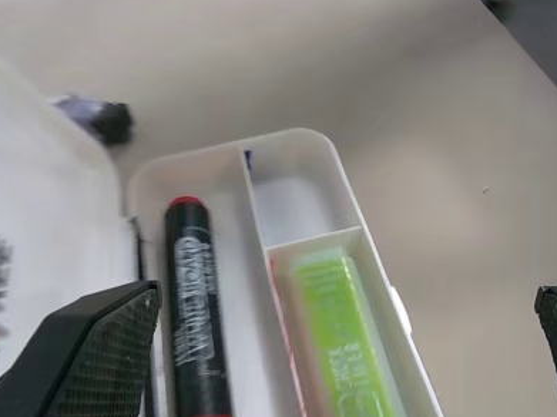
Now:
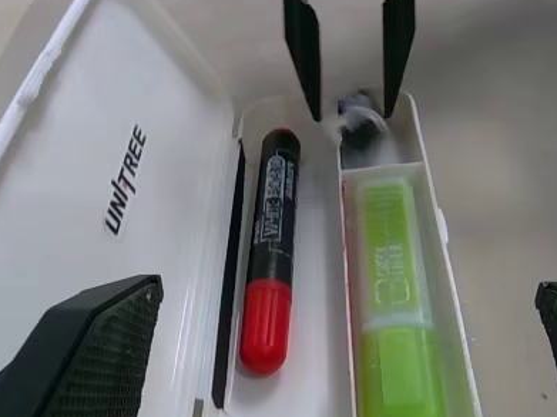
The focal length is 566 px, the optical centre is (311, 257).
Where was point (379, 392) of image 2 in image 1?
out of view
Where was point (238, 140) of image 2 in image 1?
[131, 220]
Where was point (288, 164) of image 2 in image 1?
[203, 246]
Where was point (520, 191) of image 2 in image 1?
[469, 244]
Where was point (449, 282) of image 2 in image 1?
[423, 383]
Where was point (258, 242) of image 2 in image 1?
[183, 363]
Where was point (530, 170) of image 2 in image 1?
[474, 216]
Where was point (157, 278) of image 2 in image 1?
on the gripper
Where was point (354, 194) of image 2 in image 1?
[286, 275]
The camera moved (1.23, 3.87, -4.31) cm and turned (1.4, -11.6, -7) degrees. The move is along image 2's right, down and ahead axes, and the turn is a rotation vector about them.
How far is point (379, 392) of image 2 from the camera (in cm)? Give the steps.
Same point in image 1: out of view, so can't triangulate
Depth by eye ≈ 17.4 cm
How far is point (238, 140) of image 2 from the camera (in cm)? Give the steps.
Same point in image 1: (131, 220)
Lens distortion: small
With the camera's turn undone = (131, 220) rotated by (-1.4, 11.6, 7) degrees = (256, 221)
Shift in y = 221 − 140 = 81 px
Pixels from centre = 221 − 257 = -36 px
Depth = (focal length × move down − pixels from centre × move ahead) ÷ shift = (566 × 3.87 − (-36) × (-4.31)) ÷ 81 = (2190.42 − 155.16) ÷ 81 = 2035.26 ÷ 81 = 25.1 cm
